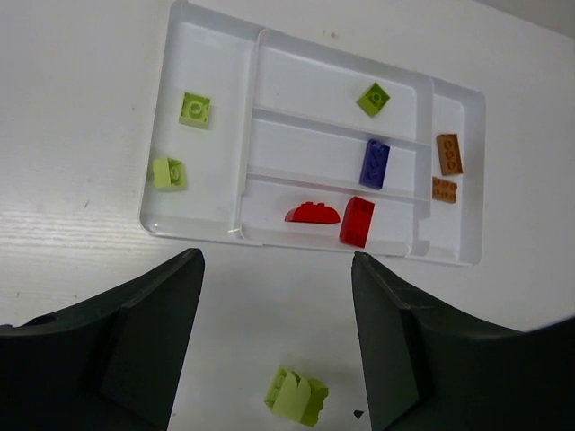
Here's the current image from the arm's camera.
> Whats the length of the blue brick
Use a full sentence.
The longest side of the blue brick is approximately 2.6 inches.
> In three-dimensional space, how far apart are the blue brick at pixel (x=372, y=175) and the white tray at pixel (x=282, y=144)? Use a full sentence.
The 3D distance between the blue brick at pixel (x=372, y=175) and the white tray at pixel (x=282, y=144) comes to 5.3 inches.
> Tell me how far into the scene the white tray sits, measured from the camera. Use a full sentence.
The white tray lies at roughly 18.1 inches from the camera.
